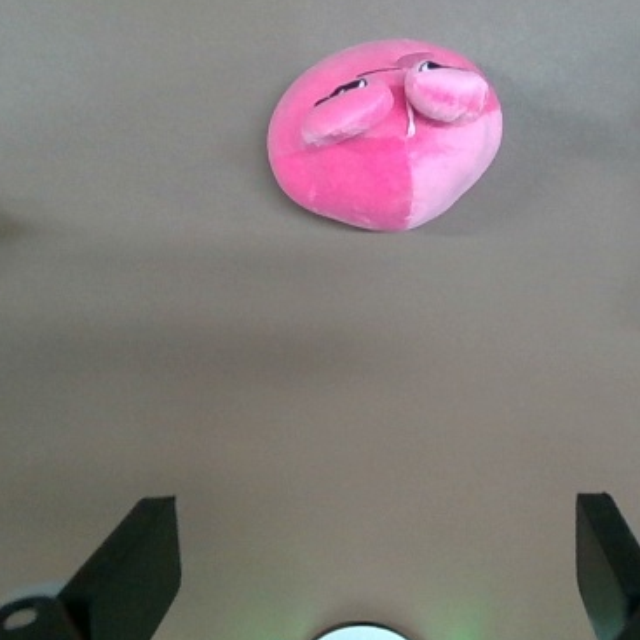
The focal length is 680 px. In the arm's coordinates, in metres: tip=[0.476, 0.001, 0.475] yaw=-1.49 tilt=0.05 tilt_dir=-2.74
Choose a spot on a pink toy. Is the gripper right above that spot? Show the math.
Pink toy: at (381, 135)
Where the gripper would land: (397, 237)
Offset right in the picture ≈ -0.007 m
Offset up in the picture ≈ 0.094 m
Picture right, in the arm's axes = (cos(yaw), sin(yaw)) = (cos(-1.49), sin(-1.49)) = (0.081, -0.997)
Picture up, in the arm's axes = (-sin(yaw), cos(yaw)) = (0.997, 0.081)
Move = offset right × picture right + offset up × picture up = -0.007 × (0.081, -0.997) + 0.094 × (0.997, 0.081) = (0.093, 0.015) m
Goal = tip + move = (0.476, 0.001) + (0.093, 0.015) = (0.569, 0.016) m
Distance to move = √(0.093² + 0.015²) = 0.094 m
Lined up (within 0.02 m)? 0.094 ≥ 0.02, so no
